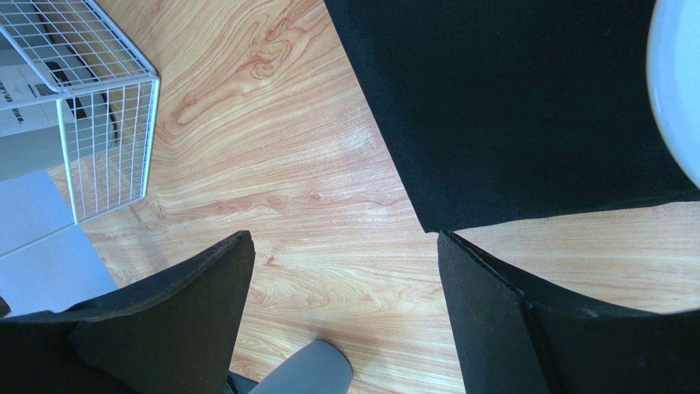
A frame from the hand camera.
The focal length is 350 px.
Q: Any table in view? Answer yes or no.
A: yes
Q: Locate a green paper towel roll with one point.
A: I don't see the green paper towel roll anywhere in the frame.
